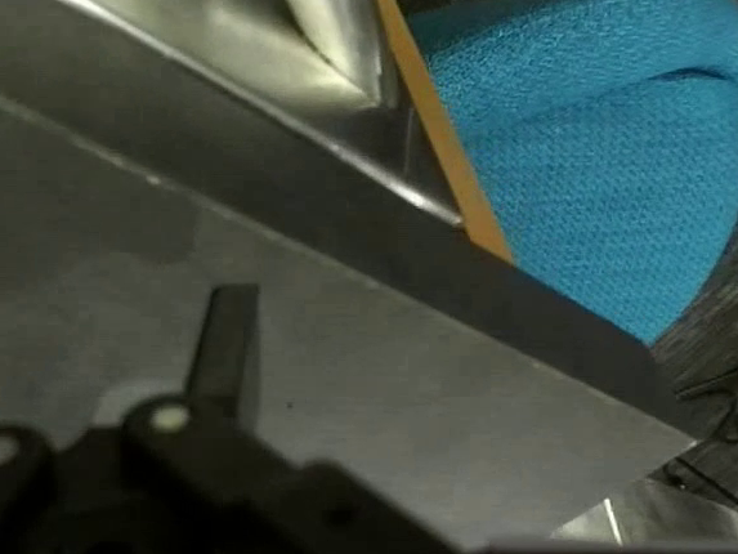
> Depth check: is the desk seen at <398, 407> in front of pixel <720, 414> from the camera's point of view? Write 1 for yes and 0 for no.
1
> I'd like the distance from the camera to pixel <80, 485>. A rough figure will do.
Somewhere near 11 cm.
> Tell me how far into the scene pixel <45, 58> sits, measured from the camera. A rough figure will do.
About 16 cm from the camera.
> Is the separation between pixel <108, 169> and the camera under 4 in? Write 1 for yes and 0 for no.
0
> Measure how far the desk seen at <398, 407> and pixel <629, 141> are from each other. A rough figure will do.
I'd say 66 cm.
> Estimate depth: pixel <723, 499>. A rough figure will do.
I'd say 253 cm.
